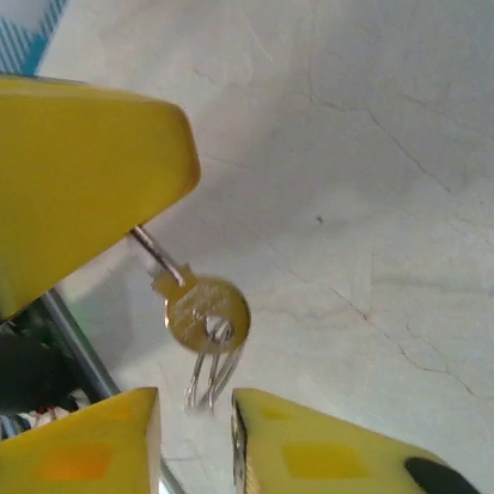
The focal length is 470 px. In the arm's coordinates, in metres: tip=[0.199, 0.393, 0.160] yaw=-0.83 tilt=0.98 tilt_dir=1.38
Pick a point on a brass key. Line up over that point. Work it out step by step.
Brass key: pixel (208, 313)
Where the gripper would land: (425, 385)
Error right in the image ≈ 0.008 m (measured in the arm's xy plane; from this camera angle, the point appears left of the landing spot)
Error up in the image ≈ 0.019 m
Image right, in the arm's axes = (cos(yaw), sin(yaw)) = (cos(-0.83), sin(-0.83)) = (0.675, -0.738)
Image up, in the arm's axes = (-sin(yaw), cos(yaw)) = (0.738, 0.675)
Move = error right × image right + error up × image up = 0.008 × (0.675, -0.738) + 0.019 × (0.738, 0.675) = (0.019, 0.007) m
Target = tip + move = (0.199, 0.393) + (0.019, 0.007) = (0.218, 0.400) m
Length of the move = √(0.019² + 0.007²) = 0.02025 m
Lined up already (within 0.02 m)? 0.02025 ≥ 0.02, so no
